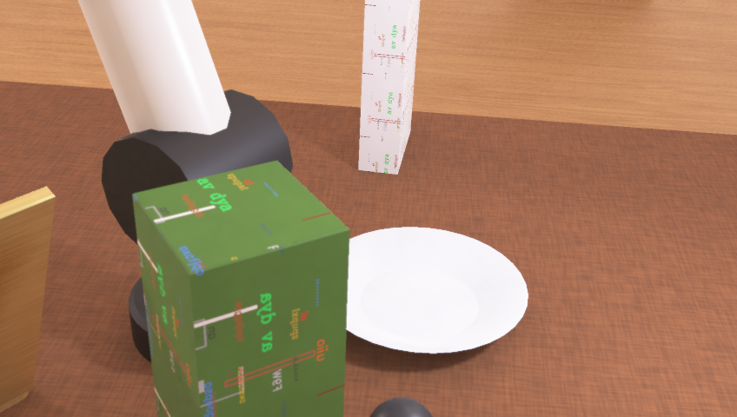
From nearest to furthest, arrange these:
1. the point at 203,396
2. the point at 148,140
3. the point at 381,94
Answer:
the point at 203,396, the point at 148,140, the point at 381,94

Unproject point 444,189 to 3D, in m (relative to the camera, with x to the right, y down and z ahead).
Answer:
(0.073, -0.018, 0.820)

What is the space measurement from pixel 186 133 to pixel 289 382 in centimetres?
19.1

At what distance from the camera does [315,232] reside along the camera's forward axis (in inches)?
14.51

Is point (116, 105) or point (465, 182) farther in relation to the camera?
point (116, 105)

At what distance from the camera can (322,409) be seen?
41.9cm

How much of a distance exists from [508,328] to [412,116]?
40.2 cm

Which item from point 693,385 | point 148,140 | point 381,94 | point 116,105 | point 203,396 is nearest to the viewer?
point 203,396

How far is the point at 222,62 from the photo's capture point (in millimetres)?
2850

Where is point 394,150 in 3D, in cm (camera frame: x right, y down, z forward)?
(2.5, -5.6, 82.9)

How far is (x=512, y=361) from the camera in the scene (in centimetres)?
61.0

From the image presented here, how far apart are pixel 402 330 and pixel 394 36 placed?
0.282 metres

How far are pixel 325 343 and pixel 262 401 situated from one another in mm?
39

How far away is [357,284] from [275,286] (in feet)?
1.011

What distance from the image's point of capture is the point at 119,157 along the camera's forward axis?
0.526m

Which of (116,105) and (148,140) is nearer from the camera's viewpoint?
(148,140)

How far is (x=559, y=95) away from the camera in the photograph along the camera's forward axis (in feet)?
8.946

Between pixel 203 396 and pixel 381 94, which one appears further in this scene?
pixel 381 94

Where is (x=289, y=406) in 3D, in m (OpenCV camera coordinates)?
(-0.037, 0.093, 0.405)

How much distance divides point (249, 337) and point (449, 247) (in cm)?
35.6

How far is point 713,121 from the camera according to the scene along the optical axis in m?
2.602

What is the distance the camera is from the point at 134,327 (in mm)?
590

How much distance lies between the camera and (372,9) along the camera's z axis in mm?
762
